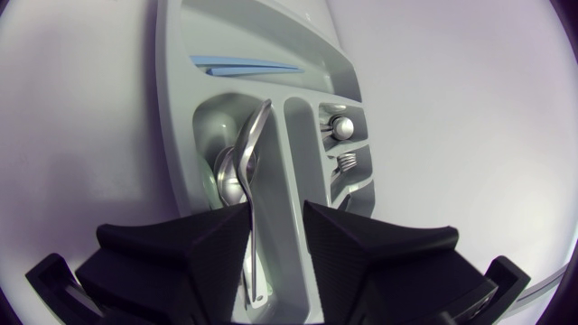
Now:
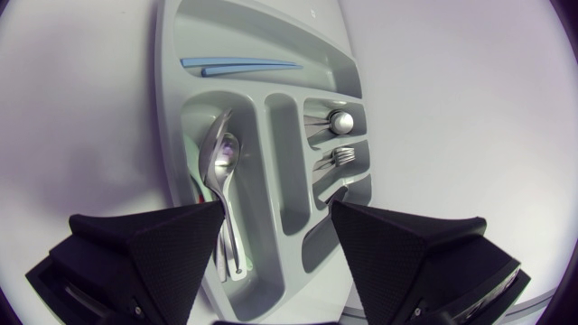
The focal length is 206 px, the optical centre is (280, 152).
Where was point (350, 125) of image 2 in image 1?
[351, 130]
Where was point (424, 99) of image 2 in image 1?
[418, 101]
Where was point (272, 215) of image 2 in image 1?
[296, 229]
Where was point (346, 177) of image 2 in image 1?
[351, 184]
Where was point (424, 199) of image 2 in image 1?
[424, 200]
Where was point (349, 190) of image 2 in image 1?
[351, 197]
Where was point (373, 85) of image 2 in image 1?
[366, 89]
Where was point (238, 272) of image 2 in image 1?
[259, 298]
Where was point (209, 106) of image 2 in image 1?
[217, 111]
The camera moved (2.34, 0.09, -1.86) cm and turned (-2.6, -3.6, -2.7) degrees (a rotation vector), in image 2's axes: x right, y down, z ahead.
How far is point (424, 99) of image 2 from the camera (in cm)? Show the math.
Match in image 1: (418, 101)
Lens distortion: too large to triangulate
Depth ≈ 47.2 cm
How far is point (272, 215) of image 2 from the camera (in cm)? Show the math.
Match in image 1: (296, 229)
Lens distortion: small
With the camera's turn undone = (296, 229) rotated by (2.6, 3.6, 2.7) degrees = (305, 220)
Disparity in x = 305 - 272 = 33 px
Pixels from centre = 305 - 280 = 25 px
Depth = (focal length · move right - pixels from centre · move ahead) / disparity = (206 · 2.34 - 25 · (-1.86)) / 33 = (482.04 - (-46.5)) / 33 = 528.54 / 33 = 16.0 cm
